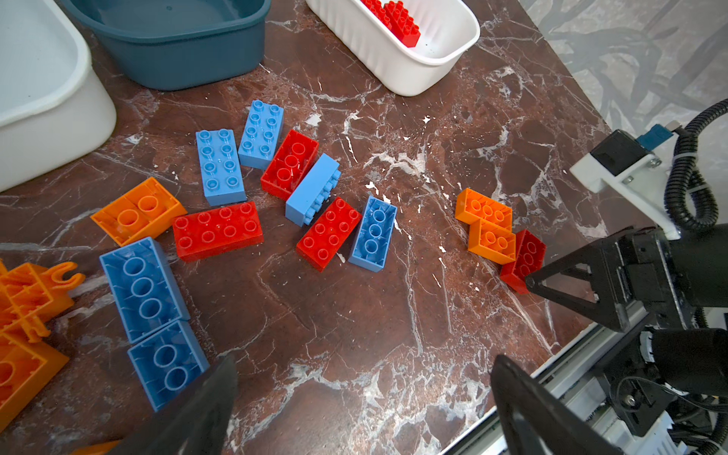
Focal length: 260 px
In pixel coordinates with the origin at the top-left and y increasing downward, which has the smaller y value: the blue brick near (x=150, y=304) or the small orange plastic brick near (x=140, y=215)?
the small orange plastic brick

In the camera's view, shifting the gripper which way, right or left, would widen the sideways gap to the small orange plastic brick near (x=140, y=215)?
right

